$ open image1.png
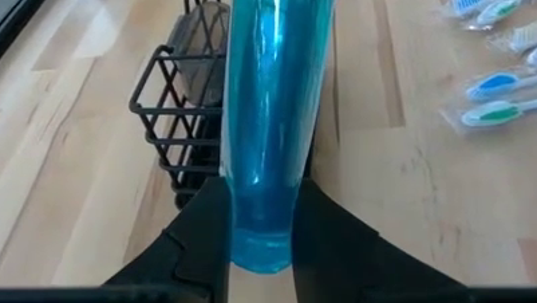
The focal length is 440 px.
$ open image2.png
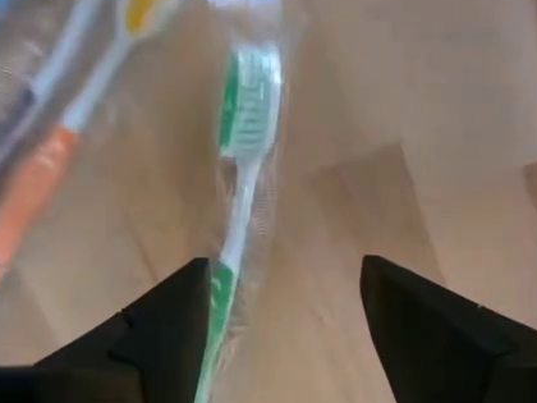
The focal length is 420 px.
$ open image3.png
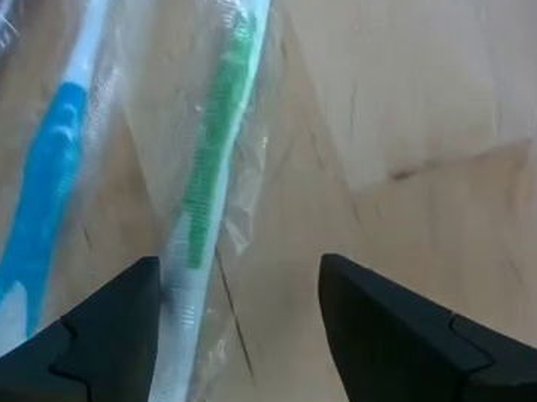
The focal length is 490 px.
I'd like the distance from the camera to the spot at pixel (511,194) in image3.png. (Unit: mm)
Approx. 118 millimetres.
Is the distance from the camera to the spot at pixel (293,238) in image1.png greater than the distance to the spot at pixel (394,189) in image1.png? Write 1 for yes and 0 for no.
0
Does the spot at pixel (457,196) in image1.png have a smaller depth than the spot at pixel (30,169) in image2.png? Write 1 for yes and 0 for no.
0
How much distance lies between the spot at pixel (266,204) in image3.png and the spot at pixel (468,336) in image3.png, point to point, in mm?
Approx. 55 millimetres.
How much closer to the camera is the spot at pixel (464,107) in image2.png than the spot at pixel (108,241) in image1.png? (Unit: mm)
138 millimetres.
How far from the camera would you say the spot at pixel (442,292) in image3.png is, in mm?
Approx. 116 millimetres.
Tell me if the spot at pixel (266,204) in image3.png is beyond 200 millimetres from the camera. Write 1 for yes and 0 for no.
0
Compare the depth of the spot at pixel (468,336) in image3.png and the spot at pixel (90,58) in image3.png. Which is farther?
The spot at pixel (90,58) in image3.png.
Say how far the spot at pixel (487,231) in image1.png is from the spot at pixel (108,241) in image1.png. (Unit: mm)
Approx. 210 millimetres.
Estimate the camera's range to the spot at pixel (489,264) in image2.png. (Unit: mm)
Approx. 135 millimetres.
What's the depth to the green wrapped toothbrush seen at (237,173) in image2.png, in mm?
Approx. 128 millimetres.
